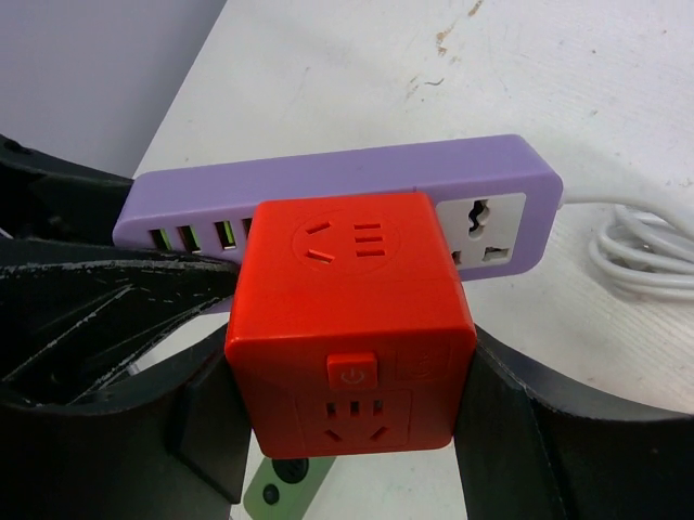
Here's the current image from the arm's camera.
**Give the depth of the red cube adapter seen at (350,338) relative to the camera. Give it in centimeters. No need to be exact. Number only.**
10

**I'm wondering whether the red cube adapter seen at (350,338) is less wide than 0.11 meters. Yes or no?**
Yes.

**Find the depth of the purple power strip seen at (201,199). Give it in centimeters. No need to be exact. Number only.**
14

